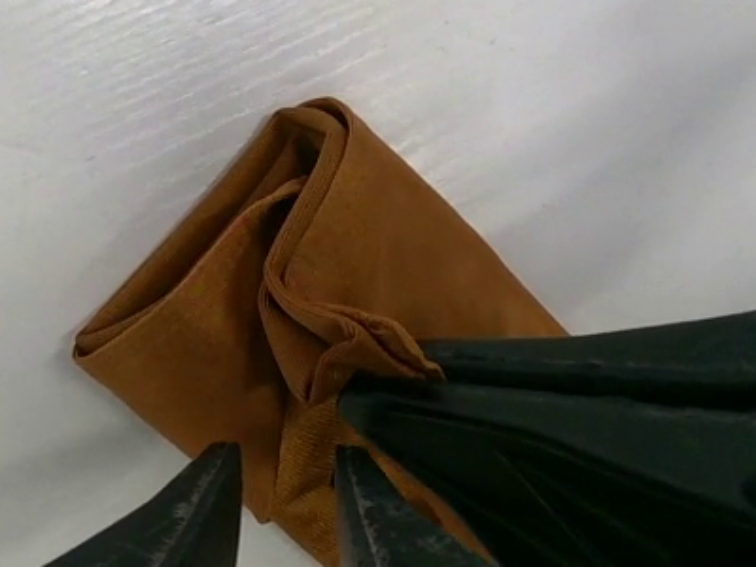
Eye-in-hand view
Along the approach axis, how far is the cloth at 320,257 ahead of the jaws?
[1] 2.1 cm
[2] 1.3 cm
[3] 5.3 cm
[4] 3.3 cm
Answer:
[4]
Lateral shift needed to align the end effector with the cloth at 320,257?
Answer:
right: 0.7 cm
